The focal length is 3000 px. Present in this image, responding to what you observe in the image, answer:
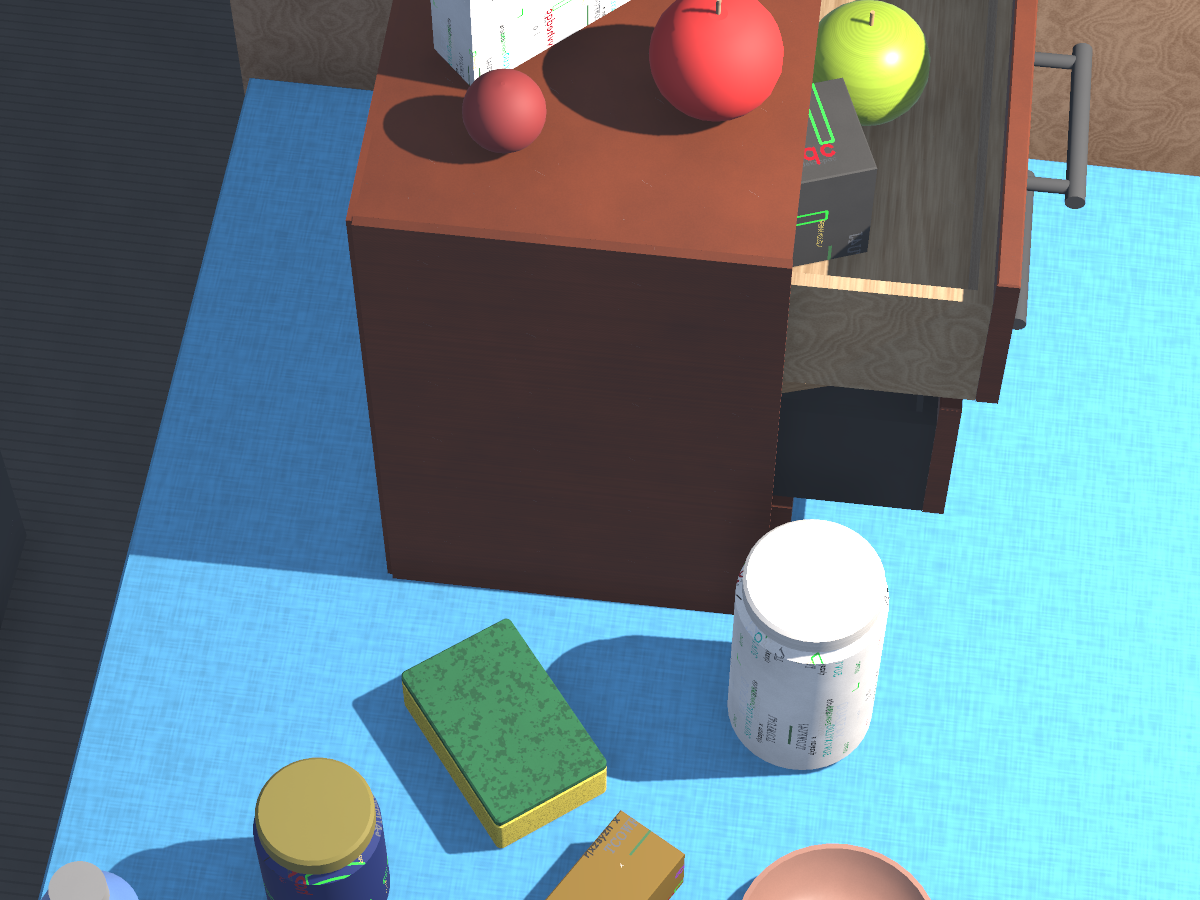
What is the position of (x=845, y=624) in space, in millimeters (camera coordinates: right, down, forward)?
(132, 94, 1609)

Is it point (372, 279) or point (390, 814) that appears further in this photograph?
point (390, 814)

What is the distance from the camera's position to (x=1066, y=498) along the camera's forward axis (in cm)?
183.1

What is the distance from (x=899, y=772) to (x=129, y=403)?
1.137 meters

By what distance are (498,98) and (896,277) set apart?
261 mm

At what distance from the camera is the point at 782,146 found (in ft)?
5.038

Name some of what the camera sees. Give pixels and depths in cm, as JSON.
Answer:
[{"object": "ball", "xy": [504, 110], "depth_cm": 150.0}]

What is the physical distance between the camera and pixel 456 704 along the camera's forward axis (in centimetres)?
171.3

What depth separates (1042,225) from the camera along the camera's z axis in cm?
194.4

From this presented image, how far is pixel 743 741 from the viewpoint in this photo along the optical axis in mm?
1730

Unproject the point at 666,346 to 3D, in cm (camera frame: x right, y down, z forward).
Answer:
(3.5, -5.4, 156.2)

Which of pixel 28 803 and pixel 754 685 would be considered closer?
pixel 754 685

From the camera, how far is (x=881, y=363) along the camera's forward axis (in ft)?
5.150

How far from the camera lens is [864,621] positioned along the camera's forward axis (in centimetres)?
161.0

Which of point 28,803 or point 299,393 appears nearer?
point 299,393

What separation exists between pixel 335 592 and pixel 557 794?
8.04 inches

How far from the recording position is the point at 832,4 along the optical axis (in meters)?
1.734

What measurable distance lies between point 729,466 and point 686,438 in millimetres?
34
